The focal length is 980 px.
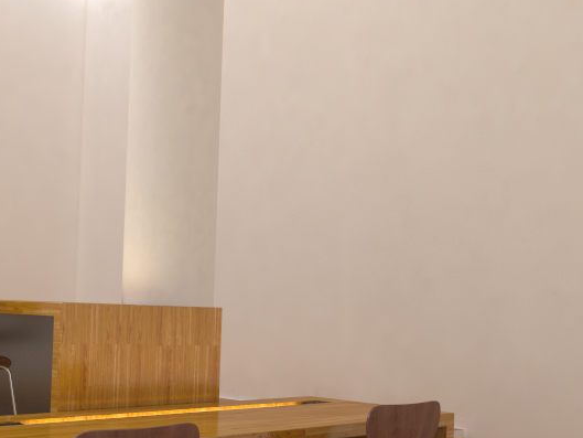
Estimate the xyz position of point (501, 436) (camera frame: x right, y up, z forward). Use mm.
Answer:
(1093, -1126, 5006)

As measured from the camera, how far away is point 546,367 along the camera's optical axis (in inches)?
192

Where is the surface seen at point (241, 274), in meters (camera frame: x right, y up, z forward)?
(-0.33, -0.37, 6.45)

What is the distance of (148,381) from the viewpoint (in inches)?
144

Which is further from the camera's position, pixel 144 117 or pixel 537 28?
pixel 537 28

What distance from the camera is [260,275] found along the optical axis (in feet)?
20.8

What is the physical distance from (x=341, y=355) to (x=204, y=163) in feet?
6.02

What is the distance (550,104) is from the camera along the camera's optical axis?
197 inches

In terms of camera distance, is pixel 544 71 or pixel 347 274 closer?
pixel 544 71

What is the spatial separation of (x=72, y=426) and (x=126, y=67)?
4.92m

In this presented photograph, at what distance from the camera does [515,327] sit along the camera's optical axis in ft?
16.5

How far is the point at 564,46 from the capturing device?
16.4ft

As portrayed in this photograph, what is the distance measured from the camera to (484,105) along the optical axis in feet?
17.3

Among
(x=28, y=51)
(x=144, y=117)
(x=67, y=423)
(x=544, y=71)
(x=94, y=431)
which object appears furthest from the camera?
(x=28, y=51)

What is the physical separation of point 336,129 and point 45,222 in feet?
9.03

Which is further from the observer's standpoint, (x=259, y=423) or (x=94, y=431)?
(x=259, y=423)

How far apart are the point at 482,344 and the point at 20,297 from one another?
12.5 feet

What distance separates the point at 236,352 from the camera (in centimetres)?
643

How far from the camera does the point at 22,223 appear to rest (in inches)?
293

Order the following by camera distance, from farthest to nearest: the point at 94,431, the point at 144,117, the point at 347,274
the point at 347,274 → the point at 144,117 → the point at 94,431

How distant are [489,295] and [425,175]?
79cm

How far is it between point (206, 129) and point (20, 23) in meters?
3.59

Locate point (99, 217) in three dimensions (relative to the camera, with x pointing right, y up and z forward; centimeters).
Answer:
(-149, 1, 760)
